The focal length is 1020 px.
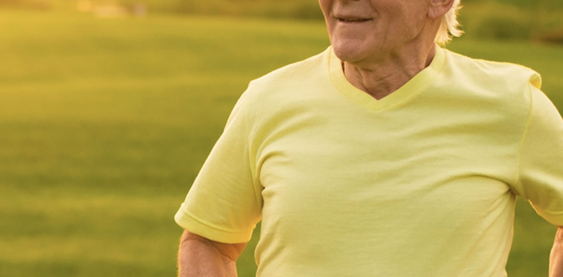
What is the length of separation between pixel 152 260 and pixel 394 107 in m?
8.15

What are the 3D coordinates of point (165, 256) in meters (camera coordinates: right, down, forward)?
(-1.17, 1.19, 10.27)

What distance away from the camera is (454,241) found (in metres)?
2.12

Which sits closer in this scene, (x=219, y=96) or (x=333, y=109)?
(x=333, y=109)

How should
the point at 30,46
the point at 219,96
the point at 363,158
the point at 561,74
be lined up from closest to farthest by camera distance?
the point at 363,158
the point at 219,96
the point at 561,74
the point at 30,46

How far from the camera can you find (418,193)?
210cm

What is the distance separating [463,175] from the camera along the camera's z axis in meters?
2.13

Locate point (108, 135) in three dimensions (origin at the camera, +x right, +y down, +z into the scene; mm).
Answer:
(-2715, -40, 15917)

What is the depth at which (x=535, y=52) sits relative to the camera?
2832 centimetres

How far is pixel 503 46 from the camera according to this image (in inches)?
1196

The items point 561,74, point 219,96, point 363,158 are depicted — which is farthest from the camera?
point 561,74

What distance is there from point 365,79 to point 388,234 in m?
0.34

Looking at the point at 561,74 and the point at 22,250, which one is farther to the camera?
the point at 561,74

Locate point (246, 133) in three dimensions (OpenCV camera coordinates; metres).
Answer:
(-0.08, -0.01, 2.28)

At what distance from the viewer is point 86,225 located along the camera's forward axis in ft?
37.1

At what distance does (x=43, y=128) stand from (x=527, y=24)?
2326cm

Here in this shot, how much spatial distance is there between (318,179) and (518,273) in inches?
324

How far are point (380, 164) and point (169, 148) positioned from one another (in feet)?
43.8

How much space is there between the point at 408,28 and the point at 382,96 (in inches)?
6.1

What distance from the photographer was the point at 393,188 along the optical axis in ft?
6.91

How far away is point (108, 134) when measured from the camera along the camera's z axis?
1599 cm

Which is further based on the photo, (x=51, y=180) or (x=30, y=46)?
(x=30, y=46)

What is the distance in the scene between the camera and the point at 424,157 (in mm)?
2128
